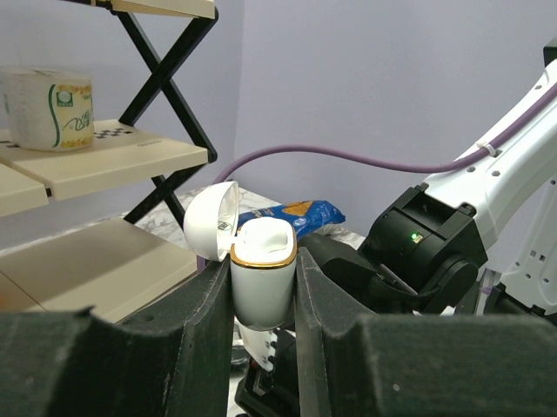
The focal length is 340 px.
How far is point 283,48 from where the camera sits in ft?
2.858

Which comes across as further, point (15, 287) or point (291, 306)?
point (15, 287)

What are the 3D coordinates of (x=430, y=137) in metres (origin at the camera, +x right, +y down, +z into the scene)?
(0.323, -0.162, 0.733)

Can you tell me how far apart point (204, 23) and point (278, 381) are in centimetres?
45.1

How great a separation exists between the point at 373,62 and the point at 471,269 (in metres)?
0.636

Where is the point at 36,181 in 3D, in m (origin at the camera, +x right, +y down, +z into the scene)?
(-0.256, -0.033, 0.353)

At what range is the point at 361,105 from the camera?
0.799m

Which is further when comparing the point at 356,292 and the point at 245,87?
the point at 245,87

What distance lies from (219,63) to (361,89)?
38.1 centimetres

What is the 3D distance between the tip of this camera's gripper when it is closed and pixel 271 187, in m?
0.882

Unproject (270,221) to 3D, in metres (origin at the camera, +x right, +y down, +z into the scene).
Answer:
(-0.004, 0.003, 0.117)

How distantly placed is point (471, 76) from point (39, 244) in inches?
34.19

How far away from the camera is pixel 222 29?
0.862 meters

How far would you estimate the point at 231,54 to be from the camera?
91.5 centimetres

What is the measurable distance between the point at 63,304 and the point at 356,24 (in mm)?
777

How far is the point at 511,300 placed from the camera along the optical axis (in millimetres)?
429

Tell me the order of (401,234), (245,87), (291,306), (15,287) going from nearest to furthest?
(291,306), (401,234), (15,287), (245,87)

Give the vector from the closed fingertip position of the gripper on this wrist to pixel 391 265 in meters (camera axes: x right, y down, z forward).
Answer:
(0.096, 0.024, 0.126)

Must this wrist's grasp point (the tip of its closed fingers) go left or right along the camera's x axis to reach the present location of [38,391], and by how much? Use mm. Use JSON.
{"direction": "left", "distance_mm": 16}

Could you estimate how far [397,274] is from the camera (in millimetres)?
271

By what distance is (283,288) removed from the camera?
0.361 ft

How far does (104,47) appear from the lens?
64.7 centimetres

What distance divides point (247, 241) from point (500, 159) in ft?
0.826

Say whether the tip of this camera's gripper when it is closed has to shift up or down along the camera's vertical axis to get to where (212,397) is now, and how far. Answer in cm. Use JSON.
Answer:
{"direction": "down", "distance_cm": 3.0}

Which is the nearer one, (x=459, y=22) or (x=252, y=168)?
(x=459, y=22)

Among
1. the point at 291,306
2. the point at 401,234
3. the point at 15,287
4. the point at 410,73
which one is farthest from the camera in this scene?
the point at 410,73

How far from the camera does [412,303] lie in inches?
9.86
